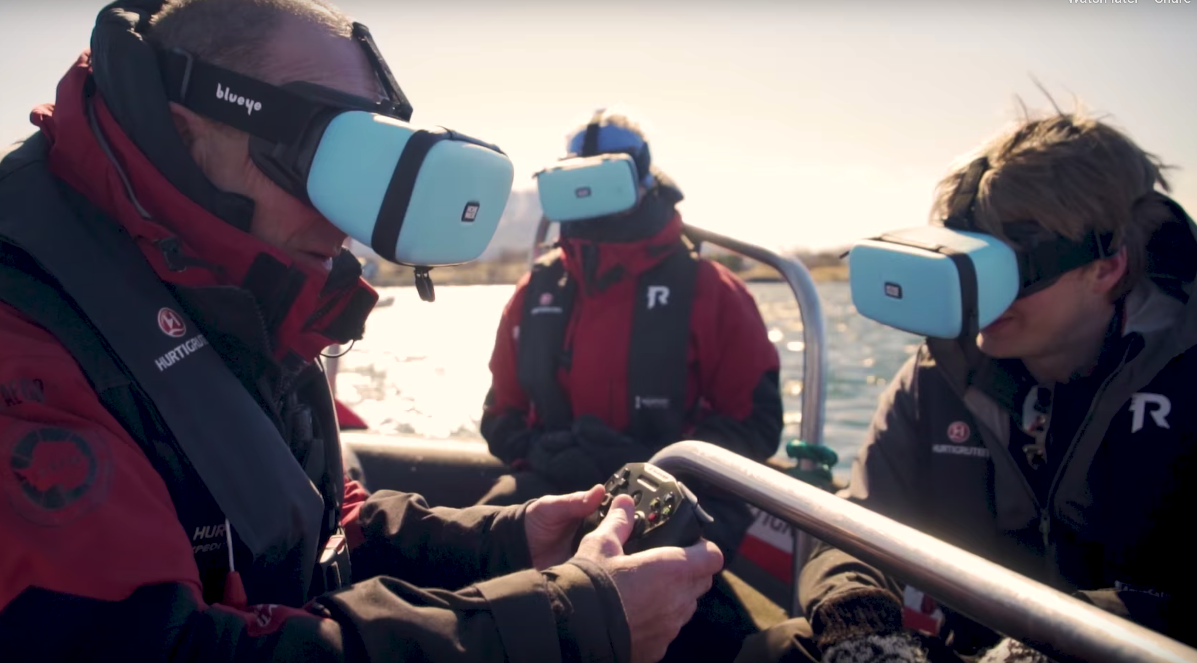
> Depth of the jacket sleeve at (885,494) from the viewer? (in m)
1.132 m
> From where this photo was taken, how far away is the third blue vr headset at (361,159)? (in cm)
80.5 cm
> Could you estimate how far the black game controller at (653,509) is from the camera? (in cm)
86.2 cm
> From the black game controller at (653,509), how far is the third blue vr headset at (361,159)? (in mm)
342 mm
